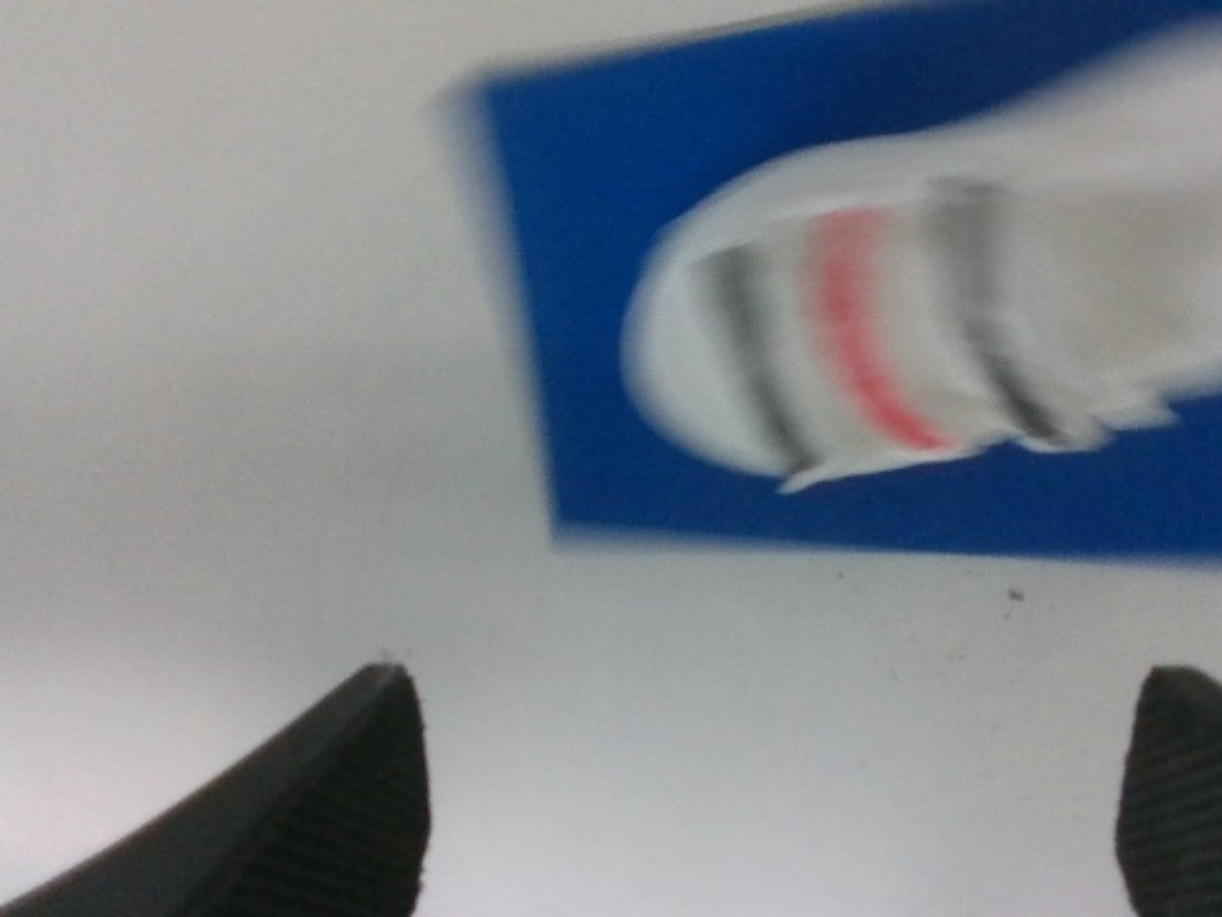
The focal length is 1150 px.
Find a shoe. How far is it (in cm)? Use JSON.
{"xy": [1014, 255], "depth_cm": 18.6}
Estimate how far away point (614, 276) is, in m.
0.231
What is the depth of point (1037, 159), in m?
0.187
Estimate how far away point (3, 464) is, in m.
0.283
